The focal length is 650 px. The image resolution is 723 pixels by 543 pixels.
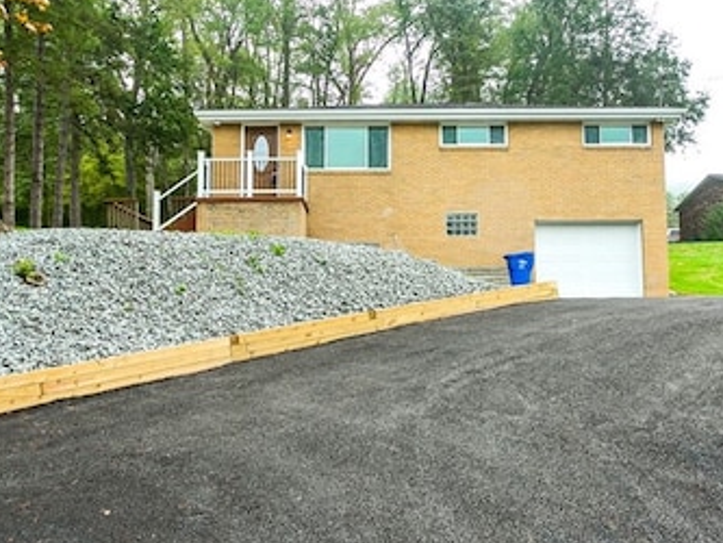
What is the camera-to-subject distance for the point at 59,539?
2841mm

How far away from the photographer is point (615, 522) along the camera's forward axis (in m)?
3.09

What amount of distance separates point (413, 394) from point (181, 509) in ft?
8.00

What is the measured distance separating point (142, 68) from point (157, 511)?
16.3 m

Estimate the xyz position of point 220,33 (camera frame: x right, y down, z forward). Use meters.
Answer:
(-5.65, -9.53, 25.31)

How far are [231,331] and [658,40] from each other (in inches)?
997

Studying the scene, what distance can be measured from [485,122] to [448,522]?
1310cm

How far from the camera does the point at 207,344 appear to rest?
20.3 ft

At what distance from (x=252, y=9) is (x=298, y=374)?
891 inches

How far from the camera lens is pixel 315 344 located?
727 centimetres

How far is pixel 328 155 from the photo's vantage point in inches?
591

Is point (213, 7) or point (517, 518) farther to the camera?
point (213, 7)

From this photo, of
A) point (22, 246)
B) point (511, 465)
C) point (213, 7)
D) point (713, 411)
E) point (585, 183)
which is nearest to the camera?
point (511, 465)

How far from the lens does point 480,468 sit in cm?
373

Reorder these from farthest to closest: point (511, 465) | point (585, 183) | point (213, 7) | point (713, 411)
point (213, 7) > point (585, 183) > point (713, 411) > point (511, 465)

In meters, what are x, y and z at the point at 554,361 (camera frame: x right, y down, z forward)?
(1.82, 0.84, 6.17)

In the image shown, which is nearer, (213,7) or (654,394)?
(654,394)

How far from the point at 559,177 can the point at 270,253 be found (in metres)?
8.01

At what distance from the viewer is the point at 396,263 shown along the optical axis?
426 inches

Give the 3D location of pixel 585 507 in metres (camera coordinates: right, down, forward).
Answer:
(1.10, 1.15, 3.25)

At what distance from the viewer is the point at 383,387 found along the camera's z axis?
5431mm

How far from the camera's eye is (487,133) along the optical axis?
15.0m

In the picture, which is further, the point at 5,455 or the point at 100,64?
the point at 100,64
